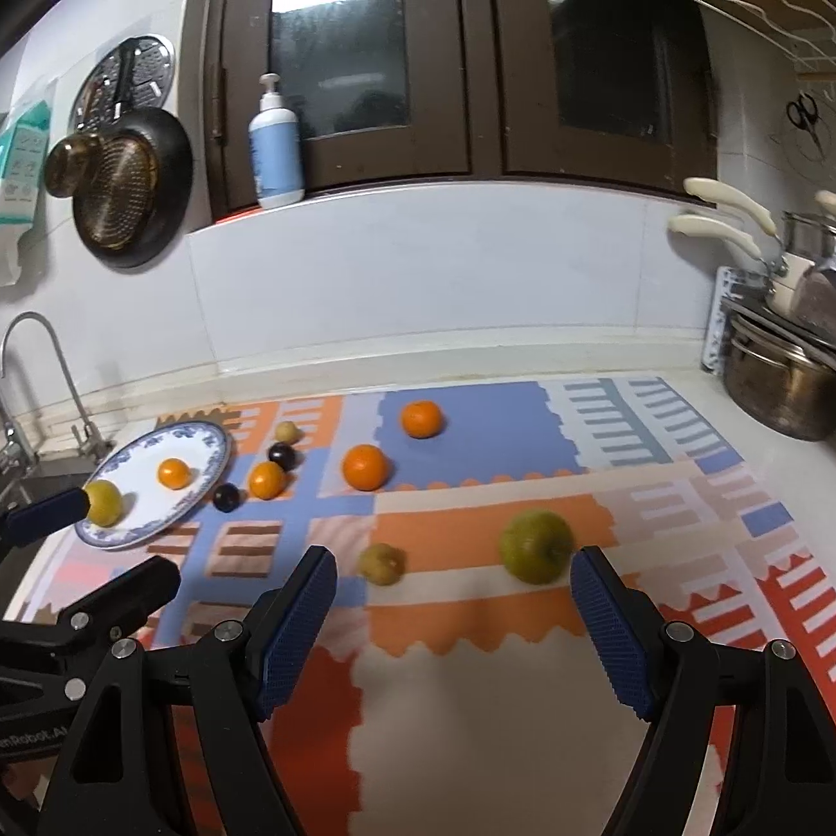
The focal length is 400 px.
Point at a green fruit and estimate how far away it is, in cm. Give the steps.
Position in the image: (535, 546)
Opposite edges: (519, 578), (552, 512)
Size in the image = √((552 - 519)² + (578 - 512)²) = 74 px
Physical size ≈ 4.6 cm
Distance = focal length × physical size / size in the image = 400 × 4.6 / 74 = 24.9 cm
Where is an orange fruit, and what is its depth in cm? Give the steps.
Position in the image: (367, 468)
Opposite edges: (348, 451), (381, 484)
Size in the image = √((381 - 348)² + (484 - 451)²) = 47 px
Physical size ≈ 4.1 cm
Distance = focal length × physical size / size in the image = 400 × 4.1 / 47 = 34.9 cm
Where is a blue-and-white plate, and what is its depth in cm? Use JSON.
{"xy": [152, 506], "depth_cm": 31.5}
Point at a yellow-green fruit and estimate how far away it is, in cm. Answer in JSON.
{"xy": [381, 564], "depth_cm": 24.4}
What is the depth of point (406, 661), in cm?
20.7
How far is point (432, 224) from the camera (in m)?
0.410
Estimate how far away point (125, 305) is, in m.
0.401
